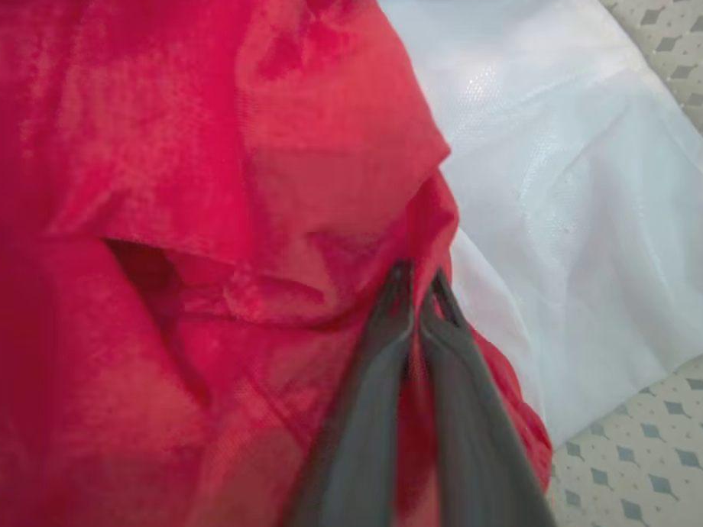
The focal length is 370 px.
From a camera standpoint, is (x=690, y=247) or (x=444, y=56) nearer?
(x=690, y=247)

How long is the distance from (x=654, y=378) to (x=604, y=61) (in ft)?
0.450

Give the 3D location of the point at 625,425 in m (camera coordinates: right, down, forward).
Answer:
(0.096, 0.058, 0.114)

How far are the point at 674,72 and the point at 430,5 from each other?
10.5 centimetres

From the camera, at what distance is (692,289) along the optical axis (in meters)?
0.122

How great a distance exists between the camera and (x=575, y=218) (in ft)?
0.478

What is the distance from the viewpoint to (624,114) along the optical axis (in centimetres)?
14.7

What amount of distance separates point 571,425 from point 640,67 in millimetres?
151

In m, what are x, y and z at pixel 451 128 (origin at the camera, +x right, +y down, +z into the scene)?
(0.044, -0.059, 0.159)

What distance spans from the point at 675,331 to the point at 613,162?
0.244 feet

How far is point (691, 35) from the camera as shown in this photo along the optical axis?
11.6 cm

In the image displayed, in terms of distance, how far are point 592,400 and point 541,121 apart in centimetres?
12.0

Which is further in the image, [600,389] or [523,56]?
[523,56]

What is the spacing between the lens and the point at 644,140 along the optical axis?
0.461ft

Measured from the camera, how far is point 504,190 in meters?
0.154

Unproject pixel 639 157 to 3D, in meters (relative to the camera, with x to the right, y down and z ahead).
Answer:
(0.122, -0.045, 0.139)

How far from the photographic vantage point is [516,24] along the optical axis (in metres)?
0.155

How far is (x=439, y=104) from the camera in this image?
0.525 feet

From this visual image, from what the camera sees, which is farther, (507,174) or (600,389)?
(507,174)

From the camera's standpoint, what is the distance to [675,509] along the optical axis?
85 millimetres
